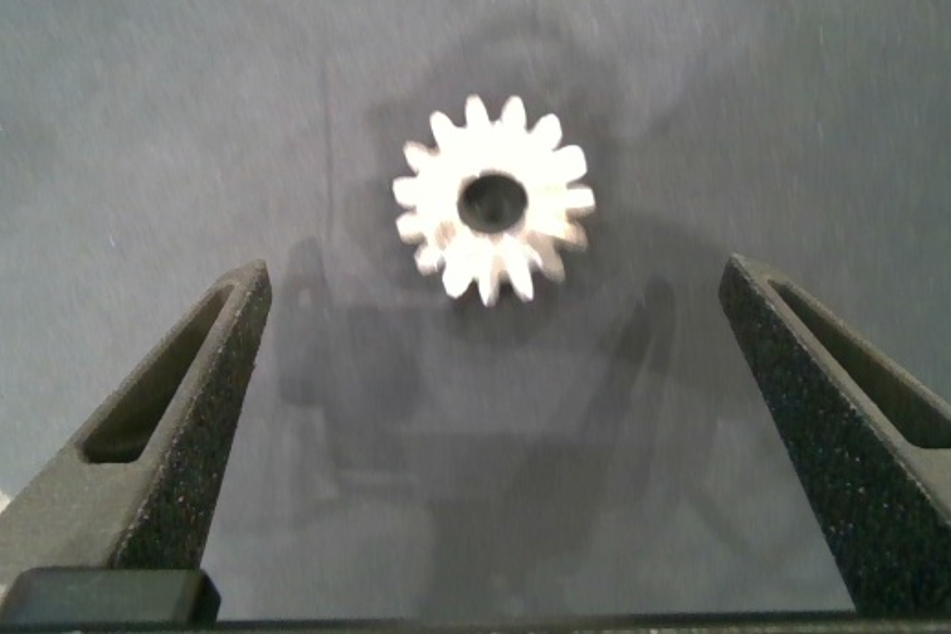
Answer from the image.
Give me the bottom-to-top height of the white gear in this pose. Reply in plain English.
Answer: I'd say 2.5 centimetres.
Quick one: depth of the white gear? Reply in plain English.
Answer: Somewhere near 14.7 centimetres.
